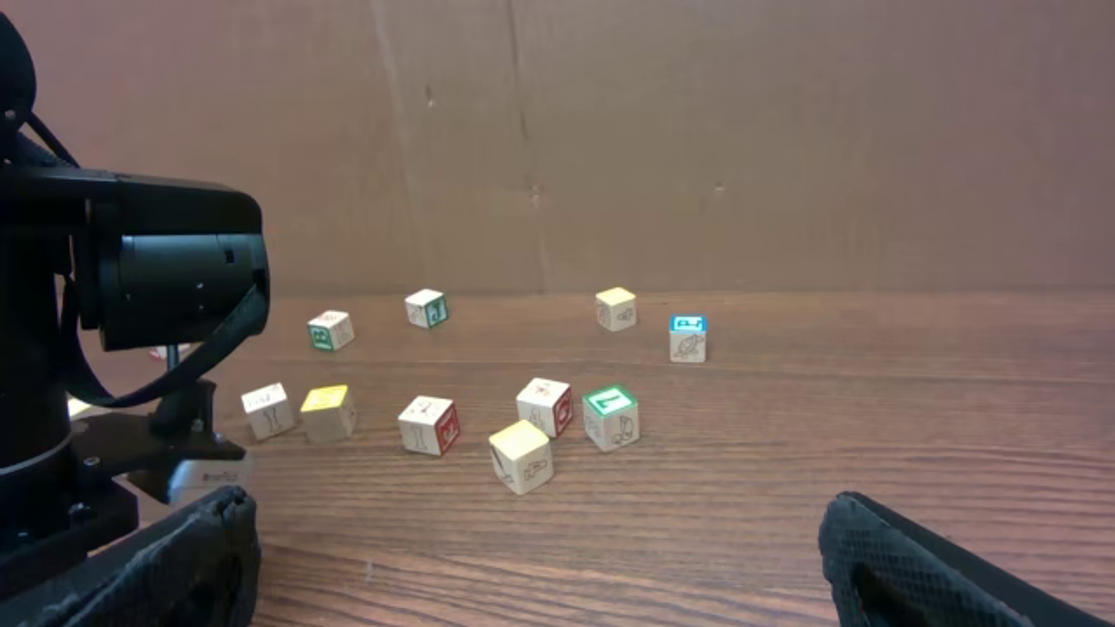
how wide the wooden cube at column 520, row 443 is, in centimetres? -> 3.8 cm
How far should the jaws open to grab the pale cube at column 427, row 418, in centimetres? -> 4.4 cm
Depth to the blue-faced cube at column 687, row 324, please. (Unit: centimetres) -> 48.0 cm
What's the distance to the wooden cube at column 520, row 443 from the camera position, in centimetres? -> 36.3 cm
